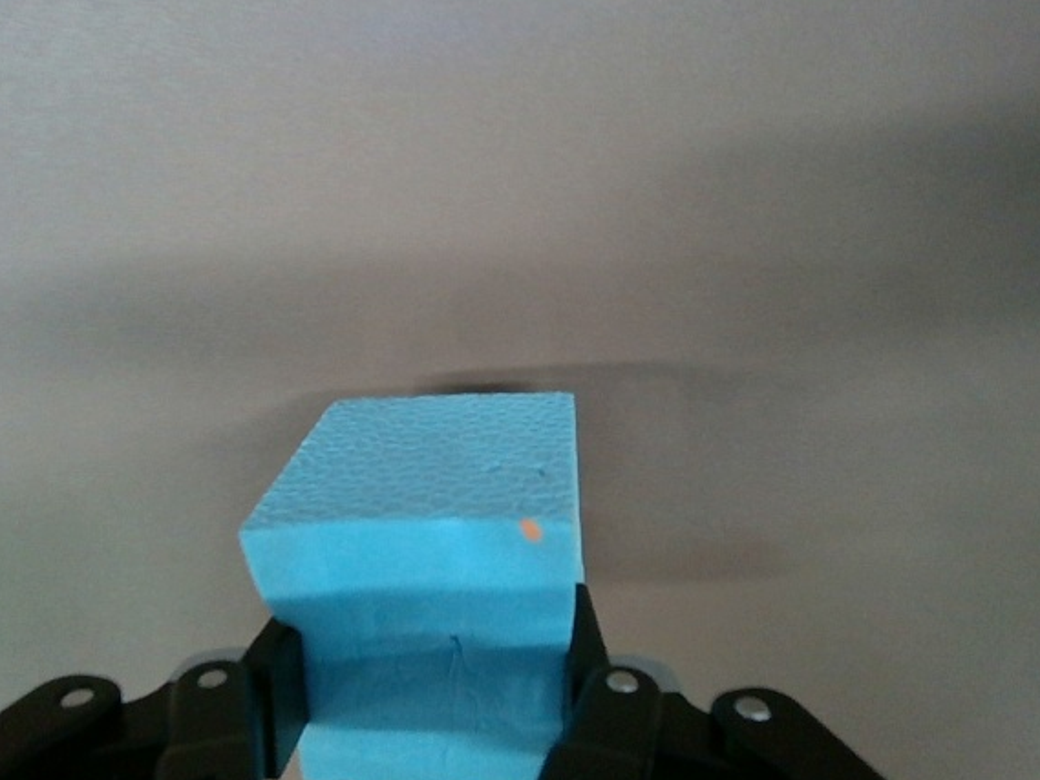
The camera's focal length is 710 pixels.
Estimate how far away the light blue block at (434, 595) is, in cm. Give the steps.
True size ≈ 5.5 cm
Edges: (265, 599), (572, 593)
Size in the image = √((572 - 265)² + (599 - 593)²) = 307 px
Depth = focal length · true size / size in the image = 710 · 5.5 / 307 = 12.7 cm
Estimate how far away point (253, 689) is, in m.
0.114
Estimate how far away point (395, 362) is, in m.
0.203
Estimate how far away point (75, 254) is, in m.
0.196
